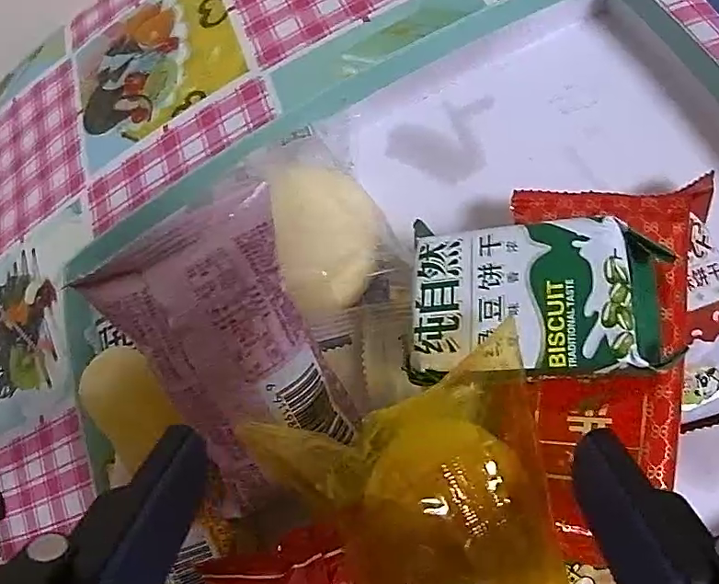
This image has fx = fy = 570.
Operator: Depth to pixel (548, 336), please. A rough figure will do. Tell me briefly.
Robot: In this image, the depth of pixel (548, 336) is roughly 13 centimeters.
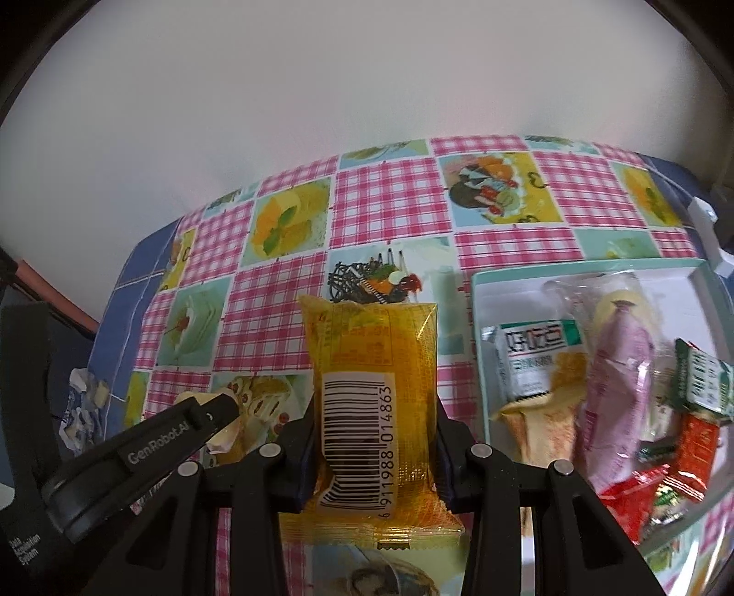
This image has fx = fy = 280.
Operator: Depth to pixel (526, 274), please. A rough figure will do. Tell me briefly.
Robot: In this image, the depth of pixel (526, 274) is roughly 18 centimeters.
